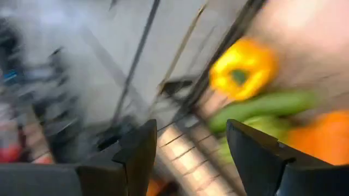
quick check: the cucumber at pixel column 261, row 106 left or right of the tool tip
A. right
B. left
A.
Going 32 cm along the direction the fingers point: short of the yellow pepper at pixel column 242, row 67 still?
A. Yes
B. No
B.
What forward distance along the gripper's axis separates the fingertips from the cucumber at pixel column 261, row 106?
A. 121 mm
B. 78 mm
A.
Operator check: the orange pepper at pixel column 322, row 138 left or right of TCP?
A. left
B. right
B.
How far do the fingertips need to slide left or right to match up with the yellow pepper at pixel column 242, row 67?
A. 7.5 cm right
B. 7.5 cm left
A.
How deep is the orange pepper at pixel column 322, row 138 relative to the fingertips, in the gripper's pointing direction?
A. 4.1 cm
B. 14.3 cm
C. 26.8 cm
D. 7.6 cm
D.
